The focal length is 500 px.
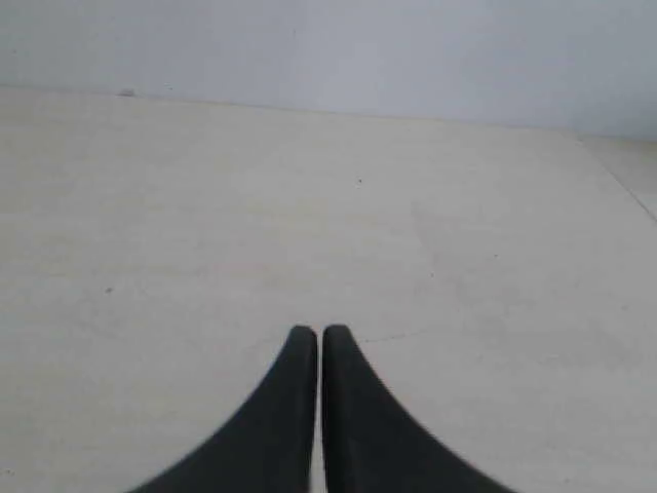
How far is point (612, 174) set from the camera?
2.033ft

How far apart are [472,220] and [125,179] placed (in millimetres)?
346

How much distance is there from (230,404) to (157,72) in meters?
0.497

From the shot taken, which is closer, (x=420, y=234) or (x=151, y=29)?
(x=420, y=234)

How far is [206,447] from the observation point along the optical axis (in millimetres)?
69

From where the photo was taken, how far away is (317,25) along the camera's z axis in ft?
2.047

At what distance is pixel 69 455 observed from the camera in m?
0.271

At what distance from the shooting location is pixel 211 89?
67.5cm

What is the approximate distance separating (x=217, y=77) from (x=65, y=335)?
424 mm

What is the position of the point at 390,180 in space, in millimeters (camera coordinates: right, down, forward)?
(70, -52, 554)

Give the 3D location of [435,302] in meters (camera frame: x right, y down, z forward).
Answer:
(0.085, 0.059, 0.398)

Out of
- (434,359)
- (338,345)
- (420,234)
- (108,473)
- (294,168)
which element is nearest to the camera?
(338,345)

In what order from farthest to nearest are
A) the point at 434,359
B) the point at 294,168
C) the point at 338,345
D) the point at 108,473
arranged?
the point at 294,168 > the point at 434,359 > the point at 108,473 > the point at 338,345

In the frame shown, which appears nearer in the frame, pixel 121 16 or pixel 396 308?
pixel 396 308

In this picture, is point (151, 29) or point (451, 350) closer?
point (451, 350)

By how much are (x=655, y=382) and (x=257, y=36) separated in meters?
0.546

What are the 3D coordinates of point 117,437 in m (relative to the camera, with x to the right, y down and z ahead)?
(-0.116, 0.116, 0.282)

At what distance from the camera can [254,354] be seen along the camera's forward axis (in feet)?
1.108

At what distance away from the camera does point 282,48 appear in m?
0.642

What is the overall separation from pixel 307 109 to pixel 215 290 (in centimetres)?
37.1

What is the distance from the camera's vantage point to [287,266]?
41.6cm

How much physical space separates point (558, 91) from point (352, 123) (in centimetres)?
28.1

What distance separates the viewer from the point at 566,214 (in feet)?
1.742
